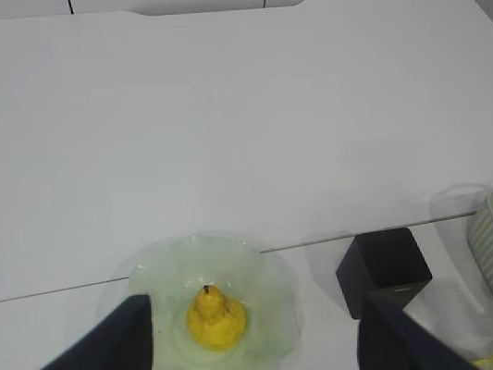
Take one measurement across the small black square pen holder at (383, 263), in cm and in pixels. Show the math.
Actual size: about 12.0 cm
Opposite edges: (339, 281), (424, 261)
Size in the image = sqrt((424 - 339)^2 + (281 - 261)^2) = 87 px
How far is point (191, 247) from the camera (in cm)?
60.4
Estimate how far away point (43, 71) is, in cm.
83.2
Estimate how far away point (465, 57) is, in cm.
94.7
